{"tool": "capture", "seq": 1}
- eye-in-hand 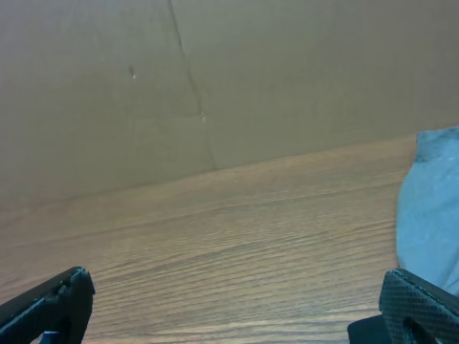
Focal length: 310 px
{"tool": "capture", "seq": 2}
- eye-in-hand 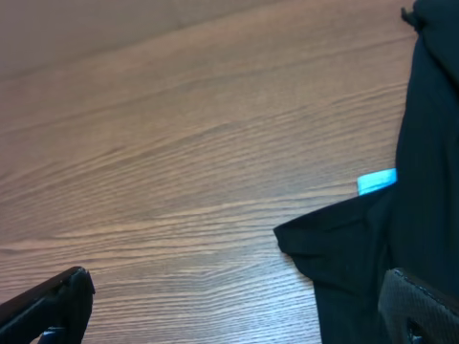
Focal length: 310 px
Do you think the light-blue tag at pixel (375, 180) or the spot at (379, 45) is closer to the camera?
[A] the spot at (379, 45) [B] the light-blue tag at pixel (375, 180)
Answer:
[B] the light-blue tag at pixel (375, 180)
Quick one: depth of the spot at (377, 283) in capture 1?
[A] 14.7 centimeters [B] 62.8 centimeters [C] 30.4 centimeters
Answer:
[C] 30.4 centimeters
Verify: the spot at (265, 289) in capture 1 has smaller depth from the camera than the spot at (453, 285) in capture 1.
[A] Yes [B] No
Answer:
[B] No
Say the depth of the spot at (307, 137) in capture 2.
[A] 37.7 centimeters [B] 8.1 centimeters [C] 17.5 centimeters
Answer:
[A] 37.7 centimeters
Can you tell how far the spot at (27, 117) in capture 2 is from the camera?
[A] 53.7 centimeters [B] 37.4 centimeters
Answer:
[A] 53.7 centimeters
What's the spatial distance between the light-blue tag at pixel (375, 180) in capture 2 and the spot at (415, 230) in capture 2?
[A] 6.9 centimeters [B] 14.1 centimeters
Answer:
[A] 6.9 centimeters
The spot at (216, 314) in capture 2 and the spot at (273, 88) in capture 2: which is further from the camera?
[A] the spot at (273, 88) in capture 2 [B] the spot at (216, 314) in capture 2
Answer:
[A] the spot at (273, 88) in capture 2
